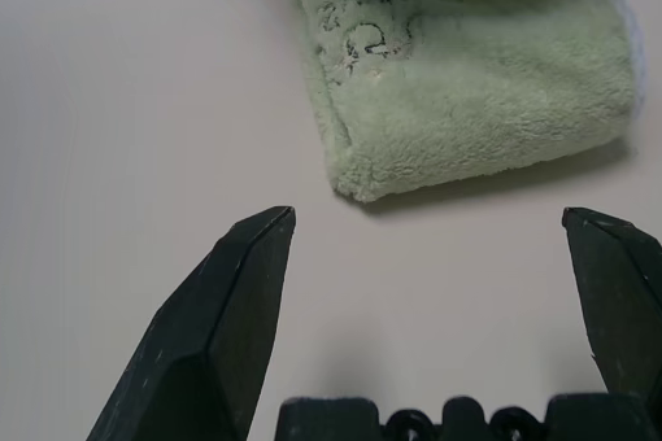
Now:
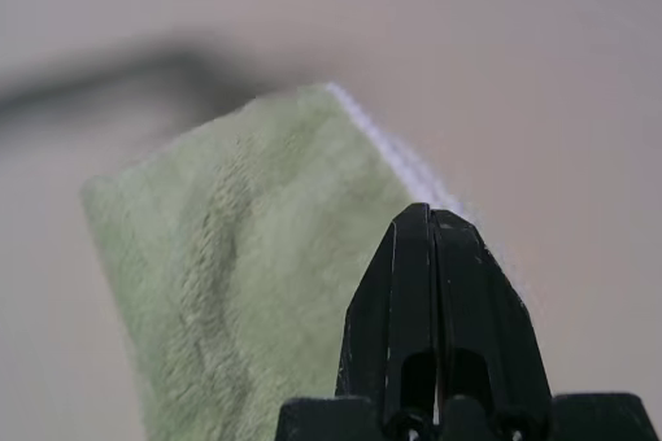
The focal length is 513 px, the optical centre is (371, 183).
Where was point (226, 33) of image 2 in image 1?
out of view
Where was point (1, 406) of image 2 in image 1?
[190, 106]
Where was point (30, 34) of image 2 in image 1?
out of view
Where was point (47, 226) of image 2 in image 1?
out of view
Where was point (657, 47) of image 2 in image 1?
out of view
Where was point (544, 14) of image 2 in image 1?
out of view
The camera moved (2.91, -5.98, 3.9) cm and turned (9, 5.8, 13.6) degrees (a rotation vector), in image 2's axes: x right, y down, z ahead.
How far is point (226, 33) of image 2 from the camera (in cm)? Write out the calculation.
Same point in image 1: out of view, so can't triangulate
Depth by eye ≈ 39.2 cm
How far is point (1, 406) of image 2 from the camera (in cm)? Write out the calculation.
Same point in image 1: (190, 106)
Lens distortion: small
Without the rotation = (190, 106) rotated by (-9, -5.8, -13.6) degrees = (127, 238)
Shift in y = 238 - 406 = -168 px
Pixels from centre = 238 - 183 = 55 px
Depth = (focal length · move down - pixels from centre · move ahead) / shift = (513 · (-5.98) - 55 · 3.9) / (-168) = (-3067.74 - 214.5) / (-168) = -3282.24 / (-168) = 19.5 cm
